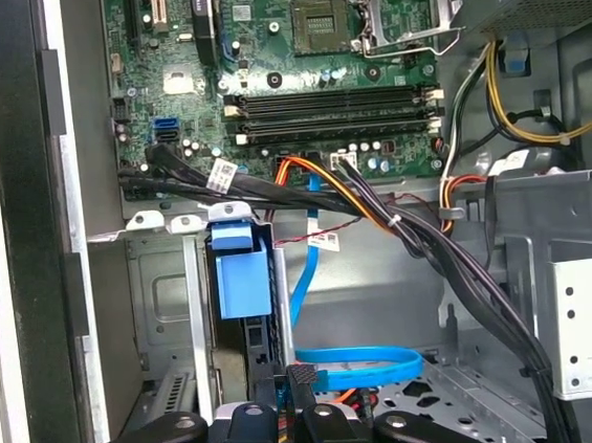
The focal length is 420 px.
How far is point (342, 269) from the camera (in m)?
0.333
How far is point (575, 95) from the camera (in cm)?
32.1
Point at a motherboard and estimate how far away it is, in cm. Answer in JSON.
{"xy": [239, 65], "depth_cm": 30.5}
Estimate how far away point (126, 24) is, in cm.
29.4
